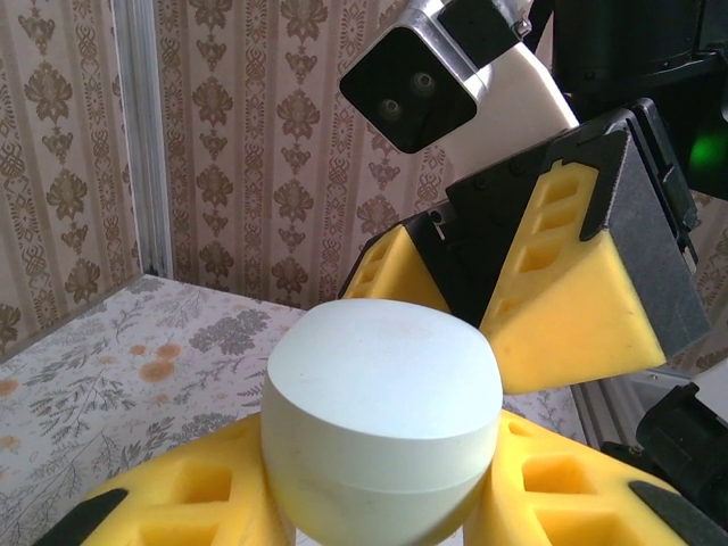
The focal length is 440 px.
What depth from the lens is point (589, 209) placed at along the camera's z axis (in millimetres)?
103

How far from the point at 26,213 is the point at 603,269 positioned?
2.243 ft

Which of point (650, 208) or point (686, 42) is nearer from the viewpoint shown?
point (650, 208)

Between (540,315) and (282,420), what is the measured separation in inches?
2.42

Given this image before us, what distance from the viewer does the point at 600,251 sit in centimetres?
9.3

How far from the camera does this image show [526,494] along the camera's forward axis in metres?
0.06

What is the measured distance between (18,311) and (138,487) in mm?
676

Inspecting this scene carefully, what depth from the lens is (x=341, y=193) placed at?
0.70m

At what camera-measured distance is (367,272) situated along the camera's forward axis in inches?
6.77

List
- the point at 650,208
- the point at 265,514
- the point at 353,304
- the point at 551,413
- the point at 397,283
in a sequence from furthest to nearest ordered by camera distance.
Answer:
the point at 551,413
the point at 397,283
the point at 650,208
the point at 353,304
the point at 265,514

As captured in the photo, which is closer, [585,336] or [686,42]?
[585,336]

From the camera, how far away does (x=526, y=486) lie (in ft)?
0.23

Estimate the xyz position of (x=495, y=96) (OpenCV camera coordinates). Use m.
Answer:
(0.046, -0.064, 0.160)

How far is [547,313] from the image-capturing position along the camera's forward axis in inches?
3.78

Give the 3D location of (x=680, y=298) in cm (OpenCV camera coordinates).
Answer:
(7.9, 0.6, 11.0)

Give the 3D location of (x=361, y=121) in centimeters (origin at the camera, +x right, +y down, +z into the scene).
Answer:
(-1.0, -22.3, 64.8)

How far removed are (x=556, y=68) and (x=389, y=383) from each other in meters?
0.19

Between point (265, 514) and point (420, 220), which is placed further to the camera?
point (420, 220)

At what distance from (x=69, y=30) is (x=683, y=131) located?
69.5 cm

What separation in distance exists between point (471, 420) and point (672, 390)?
0.43 meters

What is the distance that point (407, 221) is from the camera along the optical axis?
0.18m

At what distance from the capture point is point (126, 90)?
2.219ft

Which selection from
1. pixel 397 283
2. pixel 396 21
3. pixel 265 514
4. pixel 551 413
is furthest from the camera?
pixel 551 413
